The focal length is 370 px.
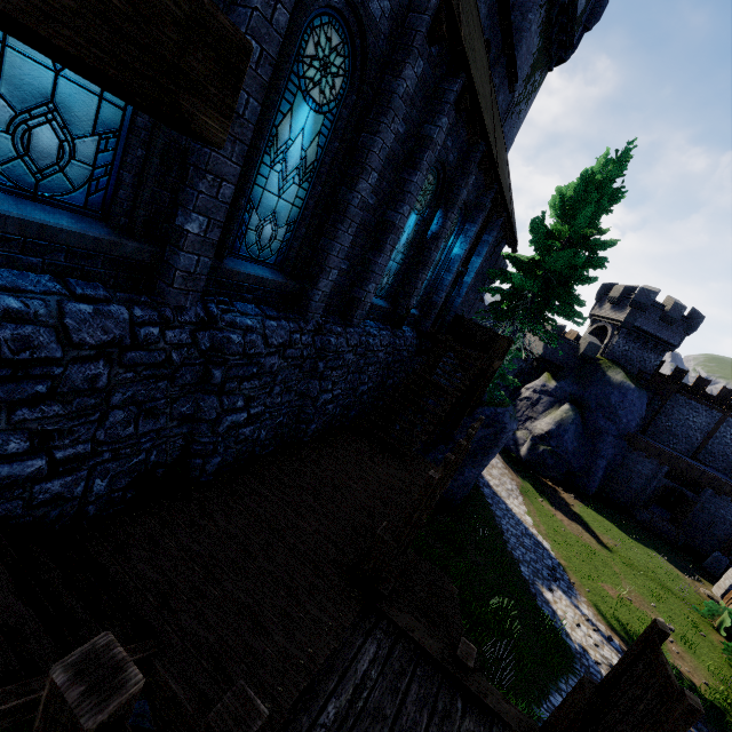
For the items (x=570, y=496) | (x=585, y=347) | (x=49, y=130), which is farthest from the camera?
(x=585, y=347)

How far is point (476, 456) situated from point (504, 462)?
11.0 m

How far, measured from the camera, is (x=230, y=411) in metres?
6.32

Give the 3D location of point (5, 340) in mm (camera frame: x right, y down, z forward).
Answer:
(-3287, -234, 3334)

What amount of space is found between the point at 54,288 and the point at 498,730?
7310 millimetres

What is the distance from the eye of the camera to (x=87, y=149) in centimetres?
367

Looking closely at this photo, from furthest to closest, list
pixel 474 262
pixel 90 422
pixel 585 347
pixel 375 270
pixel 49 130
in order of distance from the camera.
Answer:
1. pixel 585 347
2. pixel 474 262
3. pixel 375 270
4. pixel 90 422
5. pixel 49 130

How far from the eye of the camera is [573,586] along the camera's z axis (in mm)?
17438

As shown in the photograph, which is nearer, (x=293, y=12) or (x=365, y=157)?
(x=293, y=12)

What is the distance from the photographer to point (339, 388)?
9711mm

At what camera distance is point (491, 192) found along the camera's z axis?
13.2 m

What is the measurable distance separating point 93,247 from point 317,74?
13.3 ft

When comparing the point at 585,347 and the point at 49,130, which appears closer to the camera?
the point at 49,130

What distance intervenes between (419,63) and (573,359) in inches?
1311

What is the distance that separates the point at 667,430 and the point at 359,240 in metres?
40.5

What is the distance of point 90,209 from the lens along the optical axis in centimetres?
395

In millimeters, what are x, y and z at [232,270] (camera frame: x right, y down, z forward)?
(-2038, -1461, 5598)

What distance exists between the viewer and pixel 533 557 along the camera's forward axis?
1823 centimetres

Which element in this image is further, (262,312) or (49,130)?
(262,312)

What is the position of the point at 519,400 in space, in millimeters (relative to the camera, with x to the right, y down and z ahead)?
(14238, 3229, 33875)

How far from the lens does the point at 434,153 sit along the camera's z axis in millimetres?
8328

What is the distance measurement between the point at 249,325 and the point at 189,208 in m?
2.06

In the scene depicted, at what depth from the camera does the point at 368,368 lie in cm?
1077
